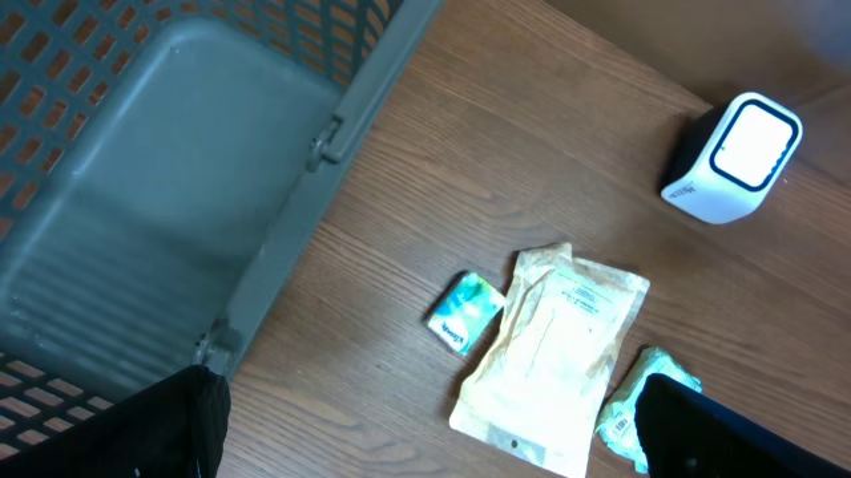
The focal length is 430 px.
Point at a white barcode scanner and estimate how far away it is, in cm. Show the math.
Position in the image: (737, 146)
Endpoints: (688, 131), (772, 184)
Size in the image = √((772 − 688)² + (184 − 131)²) = 99 px
True size ≈ 10.6 cm
Depth = focal length × true size ÷ size in the image = 430 × 10.6 ÷ 99 = 46.0 cm
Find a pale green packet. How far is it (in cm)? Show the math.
Position in the image: (471, 304)
Endpoints: (443, 340), (487, 283)
Size in the image = √((487 − 443)² + (340 − 283)²) = 72 px
True size ≈ 7.3 cm
Depth = focal length × true size ÷ size in the image = 430 × 7.3 ÷ 72 = 43.6 cm
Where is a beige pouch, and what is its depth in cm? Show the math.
Position in the image: (533, 391)
Endpoints: (500, 332), (607, 378)
Size in the image = √((607 − 500)² + (378 − 332)²) = 116 px
True size ≈ 12.4 cm
Depth = focal length × true size ÷ size in the image = 430 × 12.4 ÷ 116 = 46.0 cm
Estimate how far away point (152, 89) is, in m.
0.417
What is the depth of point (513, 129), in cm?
50.5
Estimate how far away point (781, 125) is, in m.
0.455
